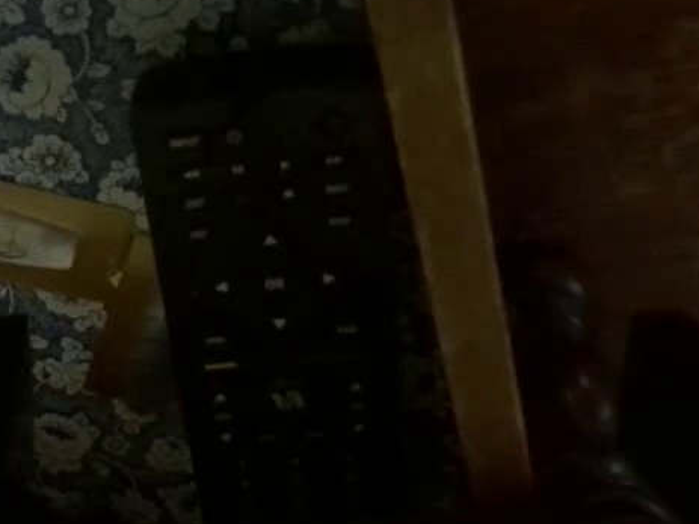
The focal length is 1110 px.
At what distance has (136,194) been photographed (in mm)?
272

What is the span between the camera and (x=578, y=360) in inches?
11.81

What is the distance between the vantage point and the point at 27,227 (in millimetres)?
274

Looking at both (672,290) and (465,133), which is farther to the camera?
(672,290)

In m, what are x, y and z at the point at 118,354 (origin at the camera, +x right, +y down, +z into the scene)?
(-0.064, 0.026, 0.303)

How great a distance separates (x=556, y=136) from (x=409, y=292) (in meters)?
0.072

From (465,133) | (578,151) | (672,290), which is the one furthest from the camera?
(672,290)

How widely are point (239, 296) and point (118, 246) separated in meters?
0.041

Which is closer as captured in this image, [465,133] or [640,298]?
[465,133]

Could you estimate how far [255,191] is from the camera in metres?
0.244

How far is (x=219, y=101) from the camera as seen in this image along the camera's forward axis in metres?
0.234

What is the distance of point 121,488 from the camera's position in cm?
33.6

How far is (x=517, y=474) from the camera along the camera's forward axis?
0.258m

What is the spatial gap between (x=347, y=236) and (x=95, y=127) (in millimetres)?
66

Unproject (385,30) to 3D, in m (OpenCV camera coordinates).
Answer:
(0.006, -0.039, 0.192)

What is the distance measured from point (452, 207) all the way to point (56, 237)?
11.2cm

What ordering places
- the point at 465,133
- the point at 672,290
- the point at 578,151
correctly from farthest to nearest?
the point at 672,290
the point at 578,151
the point at 465,133

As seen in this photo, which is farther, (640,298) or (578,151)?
(640,298)

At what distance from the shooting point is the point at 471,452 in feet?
0.836

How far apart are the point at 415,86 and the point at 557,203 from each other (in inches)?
5.13

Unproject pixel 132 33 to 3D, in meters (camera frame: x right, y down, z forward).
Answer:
(-0.049, -0.052, 0.246)

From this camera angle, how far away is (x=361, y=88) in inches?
9.24

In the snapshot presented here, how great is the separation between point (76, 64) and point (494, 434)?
125 millimetres
